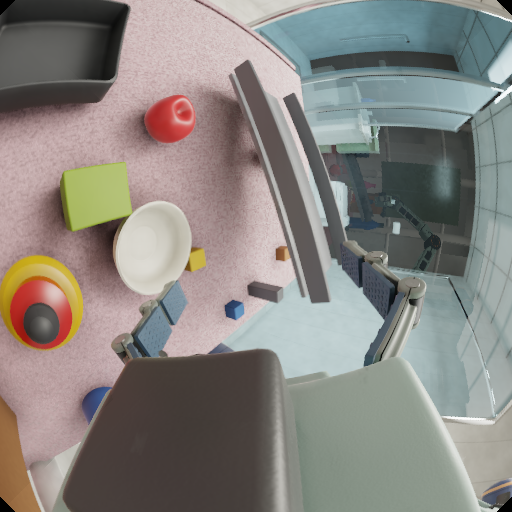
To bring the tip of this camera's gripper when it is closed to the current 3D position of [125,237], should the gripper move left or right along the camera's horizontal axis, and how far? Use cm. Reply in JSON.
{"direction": "left", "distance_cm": 13.9}

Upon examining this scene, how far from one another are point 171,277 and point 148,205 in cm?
9.3

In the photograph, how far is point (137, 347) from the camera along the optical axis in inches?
4.28

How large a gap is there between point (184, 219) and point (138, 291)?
0.094 meters

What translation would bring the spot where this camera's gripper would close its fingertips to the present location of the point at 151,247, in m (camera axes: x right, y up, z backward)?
(-0.126, 0.026, -0.058)

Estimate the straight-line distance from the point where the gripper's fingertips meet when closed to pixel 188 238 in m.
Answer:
0.115

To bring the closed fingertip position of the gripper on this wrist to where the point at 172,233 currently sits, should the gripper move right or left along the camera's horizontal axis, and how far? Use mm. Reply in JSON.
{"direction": "left", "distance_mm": 104}

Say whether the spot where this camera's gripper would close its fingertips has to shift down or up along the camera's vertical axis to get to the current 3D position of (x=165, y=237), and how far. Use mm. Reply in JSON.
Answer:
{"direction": "up", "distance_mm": 38}

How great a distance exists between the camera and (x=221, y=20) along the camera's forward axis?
22.6 cm

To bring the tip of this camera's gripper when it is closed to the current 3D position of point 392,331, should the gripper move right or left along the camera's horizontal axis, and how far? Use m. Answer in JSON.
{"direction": "right", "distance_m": 0.051}

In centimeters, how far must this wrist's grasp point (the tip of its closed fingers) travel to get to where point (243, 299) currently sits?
25.5

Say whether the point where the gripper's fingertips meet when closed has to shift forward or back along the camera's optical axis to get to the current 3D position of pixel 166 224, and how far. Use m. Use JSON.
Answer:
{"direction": "forward", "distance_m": 0.062}

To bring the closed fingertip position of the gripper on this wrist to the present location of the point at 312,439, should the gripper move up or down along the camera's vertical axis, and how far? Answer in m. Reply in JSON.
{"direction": "down", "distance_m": 0.020}

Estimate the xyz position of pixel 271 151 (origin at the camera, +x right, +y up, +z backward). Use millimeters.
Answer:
(19, 126, -234)

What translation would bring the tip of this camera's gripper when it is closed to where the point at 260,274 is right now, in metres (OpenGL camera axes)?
(0.007, -0.024, -0.284)

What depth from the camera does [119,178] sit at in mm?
149

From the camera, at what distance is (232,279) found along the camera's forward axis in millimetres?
379

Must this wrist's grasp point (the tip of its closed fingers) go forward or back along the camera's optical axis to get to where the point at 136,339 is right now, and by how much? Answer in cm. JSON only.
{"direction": "back", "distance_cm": 6.4}

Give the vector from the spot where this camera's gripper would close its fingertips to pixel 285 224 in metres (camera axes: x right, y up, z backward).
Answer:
(0.035, 0.056, -0.094)

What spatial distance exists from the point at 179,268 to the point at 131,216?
0.309 ft
